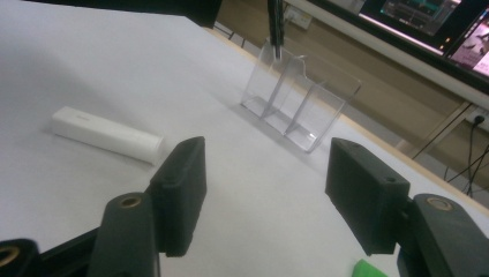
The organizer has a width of 126 mm.
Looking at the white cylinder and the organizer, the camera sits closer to the white cylinder.
